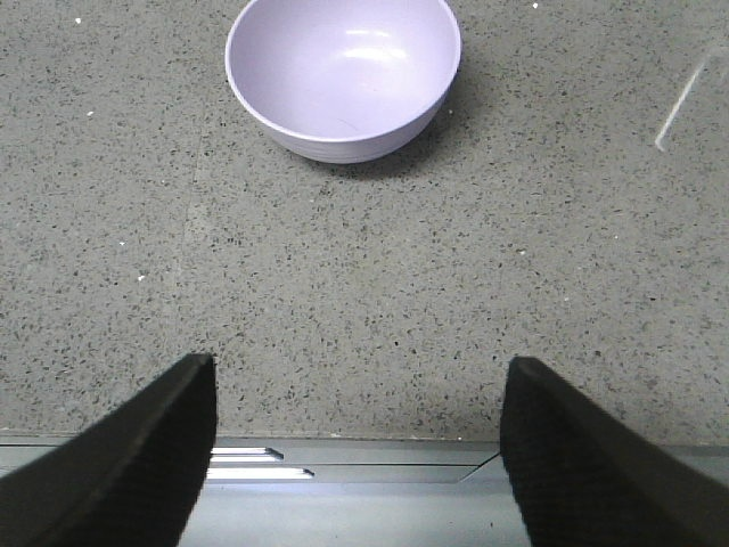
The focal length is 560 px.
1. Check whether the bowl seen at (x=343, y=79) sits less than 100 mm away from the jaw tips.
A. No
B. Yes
A.
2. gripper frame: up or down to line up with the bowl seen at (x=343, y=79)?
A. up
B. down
A.
